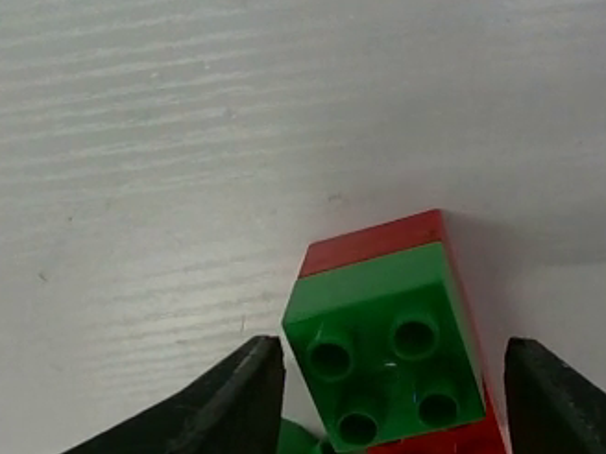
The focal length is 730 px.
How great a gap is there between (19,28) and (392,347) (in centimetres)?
10.3

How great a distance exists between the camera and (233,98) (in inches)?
6.30

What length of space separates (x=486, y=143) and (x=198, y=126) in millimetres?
63

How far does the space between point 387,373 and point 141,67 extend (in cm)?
8.3

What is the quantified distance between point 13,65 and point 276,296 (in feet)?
0.250

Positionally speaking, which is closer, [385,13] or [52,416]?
[385,13]

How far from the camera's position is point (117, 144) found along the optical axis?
168 millimetres

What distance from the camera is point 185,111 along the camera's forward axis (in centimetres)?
16.3

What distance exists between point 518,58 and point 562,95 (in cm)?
1.2

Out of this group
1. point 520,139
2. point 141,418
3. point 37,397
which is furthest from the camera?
point 37,397

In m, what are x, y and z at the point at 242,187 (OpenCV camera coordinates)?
(-0.013, -0.009, 0.167)

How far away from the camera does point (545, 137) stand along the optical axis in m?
0.153

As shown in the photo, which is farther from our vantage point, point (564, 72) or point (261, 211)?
point (261, 211)

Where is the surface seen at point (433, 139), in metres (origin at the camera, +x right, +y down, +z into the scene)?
(0.028, -0.019, 0.157)

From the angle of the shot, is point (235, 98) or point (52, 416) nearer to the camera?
point (235, 98)

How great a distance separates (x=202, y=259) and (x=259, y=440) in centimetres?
5.6

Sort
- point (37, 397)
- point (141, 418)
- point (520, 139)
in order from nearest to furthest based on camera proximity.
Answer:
point (141, 418) < point (520, 139) < point (37, 397)

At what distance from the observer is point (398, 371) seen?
13.7 cm

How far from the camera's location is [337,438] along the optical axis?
140 mm

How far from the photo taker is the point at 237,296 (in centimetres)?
17.8

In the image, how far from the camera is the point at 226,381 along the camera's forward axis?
0.118 m

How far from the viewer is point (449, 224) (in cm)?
16.3

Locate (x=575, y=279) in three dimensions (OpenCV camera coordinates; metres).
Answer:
(0.063, 0.012, 0.163)
